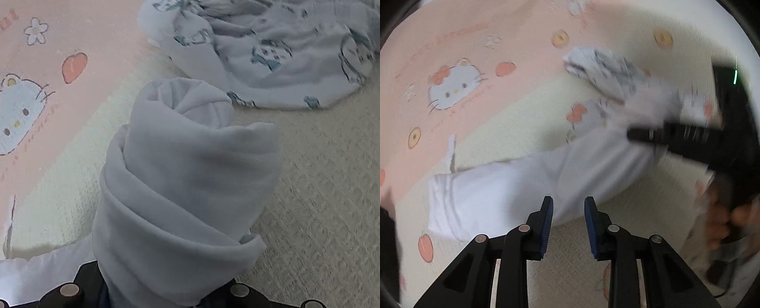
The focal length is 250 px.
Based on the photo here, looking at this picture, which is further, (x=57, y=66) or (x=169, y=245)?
(x=57, y=66)

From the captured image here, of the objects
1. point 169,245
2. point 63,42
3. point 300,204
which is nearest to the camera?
point 169,245

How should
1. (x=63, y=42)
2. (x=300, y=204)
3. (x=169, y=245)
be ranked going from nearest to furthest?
1. (x=169, y=245)
2. (x=300, y=204)
3. (x=63, y=42)

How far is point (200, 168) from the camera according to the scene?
0.08 meters

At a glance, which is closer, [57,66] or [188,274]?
[188,274]

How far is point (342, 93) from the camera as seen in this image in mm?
141

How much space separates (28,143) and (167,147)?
390 millimetres

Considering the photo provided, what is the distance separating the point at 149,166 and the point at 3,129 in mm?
488

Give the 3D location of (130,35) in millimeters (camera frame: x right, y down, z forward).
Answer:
(-87, -188, 356)

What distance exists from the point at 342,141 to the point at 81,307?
15.2 cm

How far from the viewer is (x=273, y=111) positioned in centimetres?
16.4

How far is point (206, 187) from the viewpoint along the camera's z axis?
7.9 cm

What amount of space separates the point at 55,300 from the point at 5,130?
48.3 cm

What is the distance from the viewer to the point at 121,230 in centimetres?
7.8

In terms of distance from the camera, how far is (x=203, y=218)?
0.261 ft

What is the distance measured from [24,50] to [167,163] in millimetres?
493

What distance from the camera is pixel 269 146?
3.16 inches

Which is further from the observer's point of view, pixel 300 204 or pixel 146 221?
pixel 300 204

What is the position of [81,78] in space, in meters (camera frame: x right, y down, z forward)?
(-0.173, -0.127, 0.371)

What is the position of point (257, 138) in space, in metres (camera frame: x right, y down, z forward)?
(0.021, -0.005, 0.078)

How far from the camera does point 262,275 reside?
117 mm

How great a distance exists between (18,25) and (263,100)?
487 mm

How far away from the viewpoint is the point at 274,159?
0.08 metres
